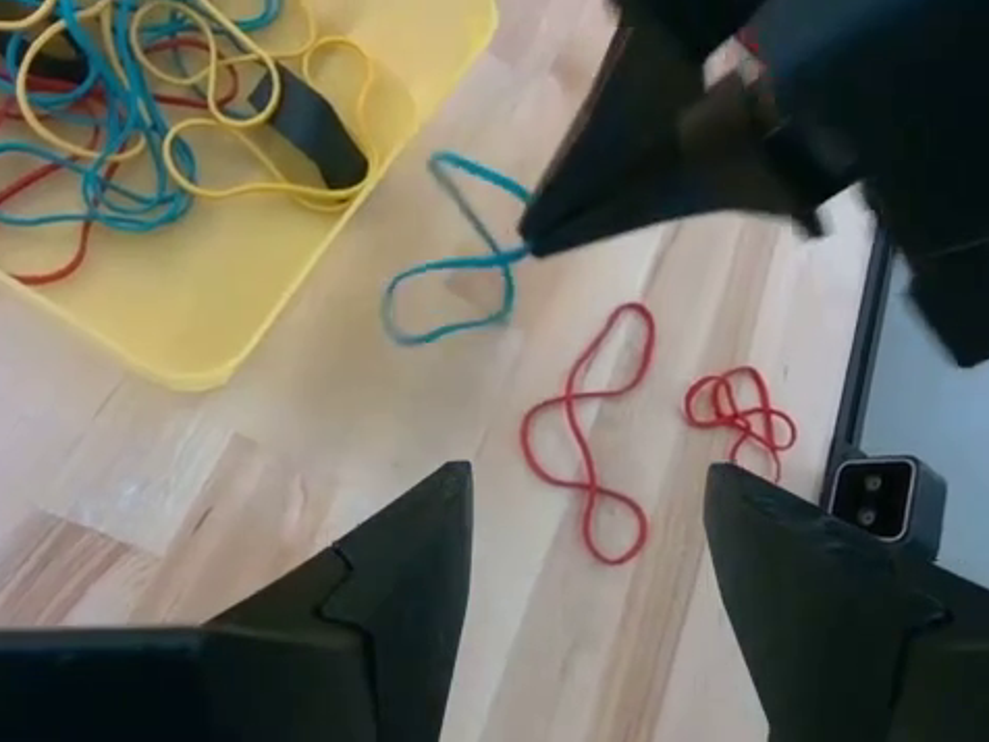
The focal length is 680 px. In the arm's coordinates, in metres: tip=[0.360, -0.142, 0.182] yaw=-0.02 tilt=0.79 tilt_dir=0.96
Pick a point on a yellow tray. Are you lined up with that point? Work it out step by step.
Yellow tray: at (177, 294)
Going straight down, the gripper lands at: (331, 538)
Error right in the picture ≈ -0.065 m
Error up in the picture ≈ 0.088 m
Picture right, in the arm's axes = (cos(yaw), sin(yaw)) = (cos(-0.02), sin(-0.02)) = (1.000, -0.020)
Picture up, in the arm's axes = (-sin(yaw), cos(yaw)) = (0.020, 1.000)
Move = error right × picture right + error up × picture up = -0.065 × (1.000, -0.020) + 0.088 × (0.020, 1.000) = (-0.063, 0.089) m
Target = tip + move = (0.360, -0.142) + (-0.063, 0.089) = (0.297, -0.053) m
Length of the move = √((-0.063)² + 0.089²) = 0.109 m
Lined up (within 0.02 m)? 0.109 ≥ 0.02, so no
